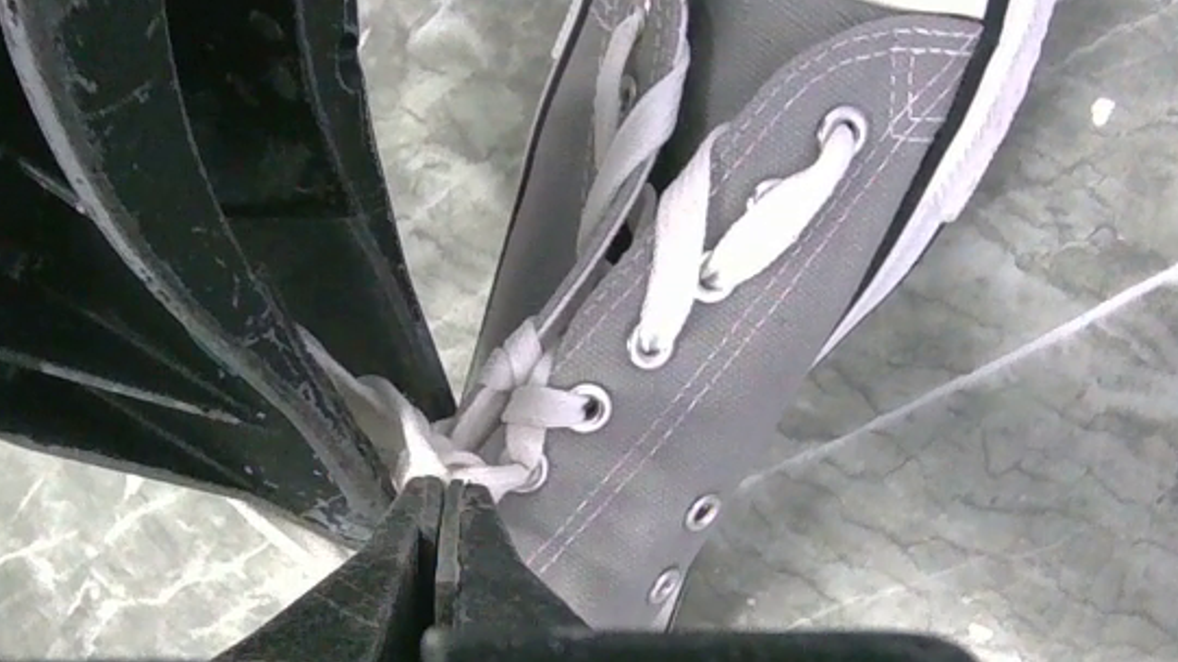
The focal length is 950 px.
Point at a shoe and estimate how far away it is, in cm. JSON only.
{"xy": [806, 27], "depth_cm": 16.2}
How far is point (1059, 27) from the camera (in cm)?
18.3
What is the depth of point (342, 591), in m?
0.099
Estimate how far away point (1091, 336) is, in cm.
18.5
